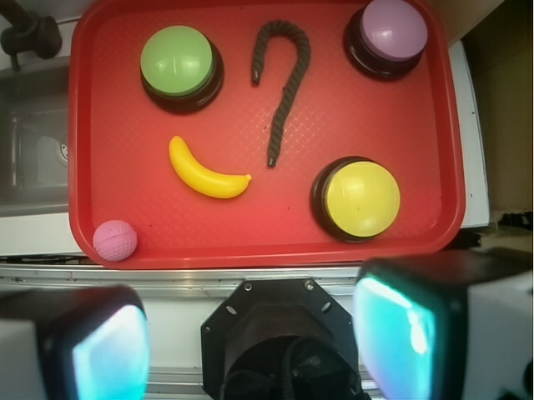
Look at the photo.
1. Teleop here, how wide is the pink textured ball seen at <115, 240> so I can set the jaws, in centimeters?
Approximately 4.1 centimeters
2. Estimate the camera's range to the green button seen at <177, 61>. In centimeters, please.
Approximately 26.6 centimeters
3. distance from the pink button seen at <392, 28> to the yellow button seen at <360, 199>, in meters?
Approximately 0.188 meters
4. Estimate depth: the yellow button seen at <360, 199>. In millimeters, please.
Approximately 261 millimeters
